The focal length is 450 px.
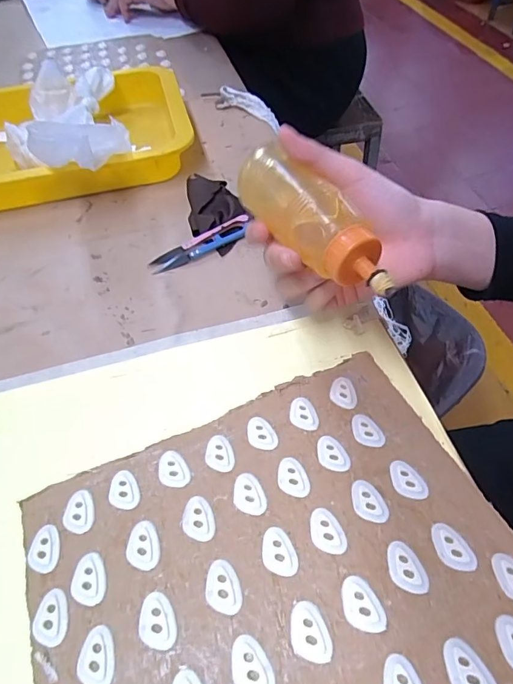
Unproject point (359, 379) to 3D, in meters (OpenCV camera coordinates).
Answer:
(0.074, 0.027, 0.311)

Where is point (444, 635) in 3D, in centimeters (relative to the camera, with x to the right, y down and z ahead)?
(9.0, 13.8, 20.5)

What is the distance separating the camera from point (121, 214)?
0.435m

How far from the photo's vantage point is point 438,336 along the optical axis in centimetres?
80.4

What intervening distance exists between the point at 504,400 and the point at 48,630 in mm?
1141

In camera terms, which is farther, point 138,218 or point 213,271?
point 138,218

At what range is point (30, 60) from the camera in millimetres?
740

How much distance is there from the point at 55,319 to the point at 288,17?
0.678m

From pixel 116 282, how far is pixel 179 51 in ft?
1.834

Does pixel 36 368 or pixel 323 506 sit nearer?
pixel 323 506

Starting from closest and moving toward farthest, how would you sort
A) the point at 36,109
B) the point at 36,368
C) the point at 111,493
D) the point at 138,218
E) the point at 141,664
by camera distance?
the point at 141,664, the point at 111,493, the point at 36,368, the point at 138,218, the point at 36,109

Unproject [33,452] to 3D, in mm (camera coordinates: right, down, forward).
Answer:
(-140, 71, 298)

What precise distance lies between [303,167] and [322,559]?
0.229 m

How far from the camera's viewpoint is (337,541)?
0.237 m

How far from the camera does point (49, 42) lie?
77.5cm

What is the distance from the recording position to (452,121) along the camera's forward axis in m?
1.839

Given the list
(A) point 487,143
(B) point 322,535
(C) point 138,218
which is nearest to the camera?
(B) point 322,535

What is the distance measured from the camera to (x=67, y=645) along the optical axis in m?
0.221

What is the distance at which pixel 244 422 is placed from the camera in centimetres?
29.6

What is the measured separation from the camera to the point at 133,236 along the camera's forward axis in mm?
414

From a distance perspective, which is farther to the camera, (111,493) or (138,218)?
(138,218)

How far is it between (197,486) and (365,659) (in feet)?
0.402

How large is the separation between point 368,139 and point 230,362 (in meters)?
0.903
